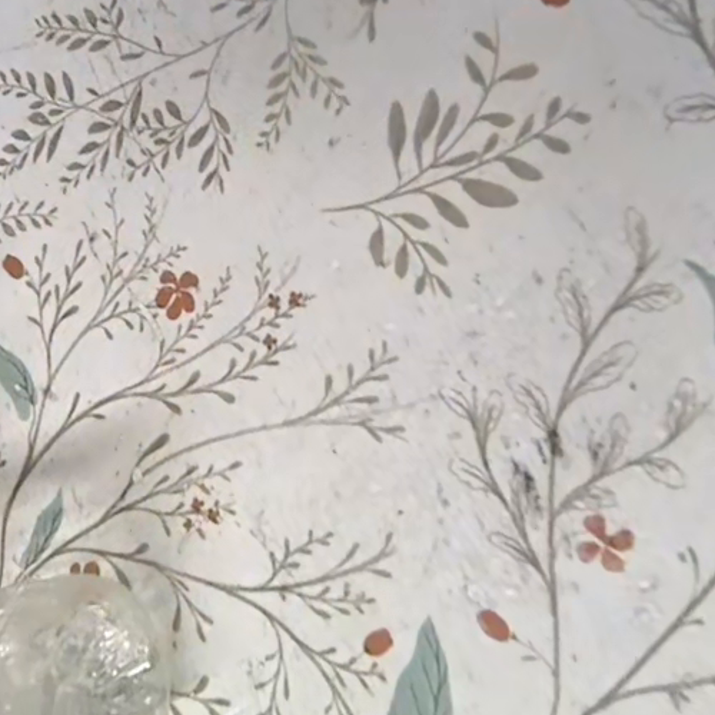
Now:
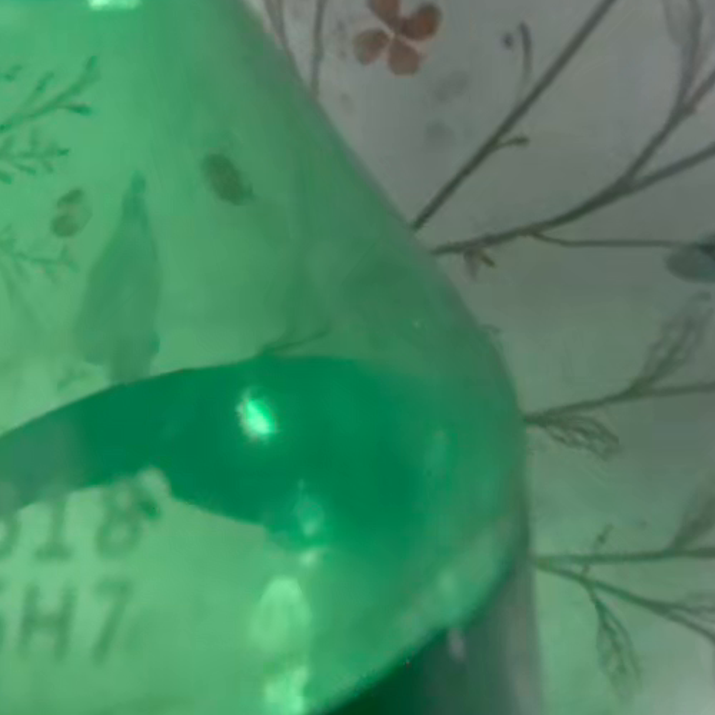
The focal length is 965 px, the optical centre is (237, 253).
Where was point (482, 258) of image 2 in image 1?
[681, 695]
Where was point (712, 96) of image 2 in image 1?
out of view
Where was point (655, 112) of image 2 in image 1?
out of view
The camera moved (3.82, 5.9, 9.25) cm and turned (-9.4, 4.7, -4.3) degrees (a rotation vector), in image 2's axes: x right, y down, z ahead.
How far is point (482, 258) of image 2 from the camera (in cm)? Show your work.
Match in image 1: (681, 695)
Lens distortion: small, but non-square pixels can throw off triangulation
Depth by eye ≈ 13.4 cm
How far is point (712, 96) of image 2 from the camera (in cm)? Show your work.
Match in image 1: out of view, so can't triangulate
Depth by eye ≈ 12.0 cm
